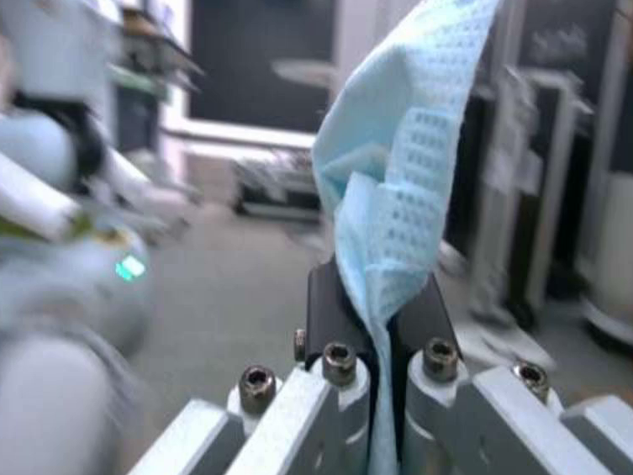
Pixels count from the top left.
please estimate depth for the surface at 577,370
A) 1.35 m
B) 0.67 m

A) 1.35 m

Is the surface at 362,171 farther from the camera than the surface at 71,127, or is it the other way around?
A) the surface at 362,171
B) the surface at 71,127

B) the surface at 71,127

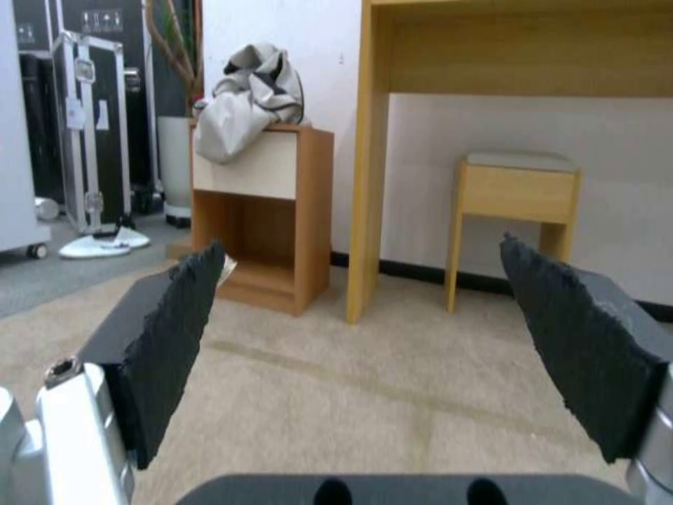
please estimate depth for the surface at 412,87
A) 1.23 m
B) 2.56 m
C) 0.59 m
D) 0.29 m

A) 1.23 m

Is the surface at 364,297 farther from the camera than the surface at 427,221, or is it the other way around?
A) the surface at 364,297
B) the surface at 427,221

B) the surface at 427,221

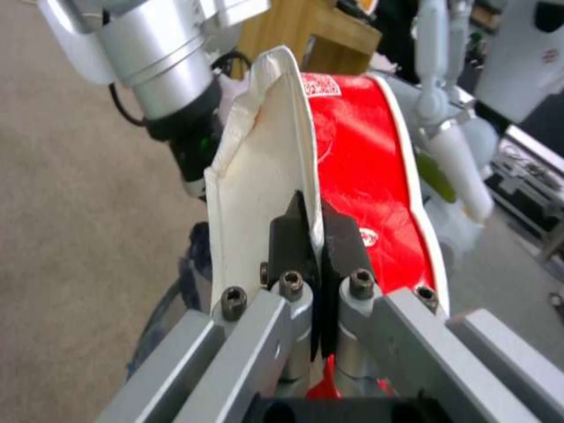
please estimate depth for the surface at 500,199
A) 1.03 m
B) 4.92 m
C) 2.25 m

C) 2.25 m

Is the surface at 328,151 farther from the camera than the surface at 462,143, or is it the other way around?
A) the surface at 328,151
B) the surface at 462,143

B) the surface at 462,143

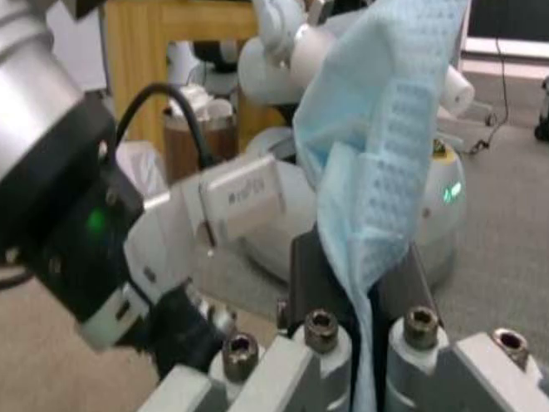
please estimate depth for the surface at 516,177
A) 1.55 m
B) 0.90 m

A) 1.55 m

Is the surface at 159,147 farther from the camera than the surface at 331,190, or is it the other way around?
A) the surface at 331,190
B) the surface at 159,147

B) the surface at 159,147

